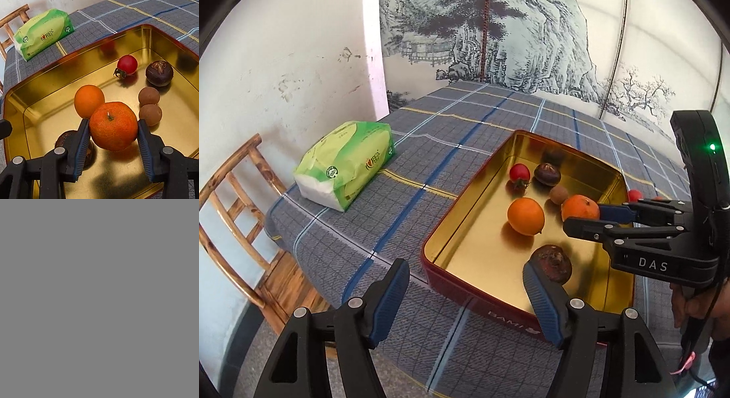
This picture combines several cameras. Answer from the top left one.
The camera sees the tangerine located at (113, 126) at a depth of 10.4 centimeters.
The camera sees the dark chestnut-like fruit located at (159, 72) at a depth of 16.3 centimeters.
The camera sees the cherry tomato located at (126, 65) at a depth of 18.2 centimeters.
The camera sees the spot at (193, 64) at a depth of 14.2 centimeters.
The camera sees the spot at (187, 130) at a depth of 13.9 centimeters.
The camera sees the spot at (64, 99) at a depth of 20.6 centimeters.
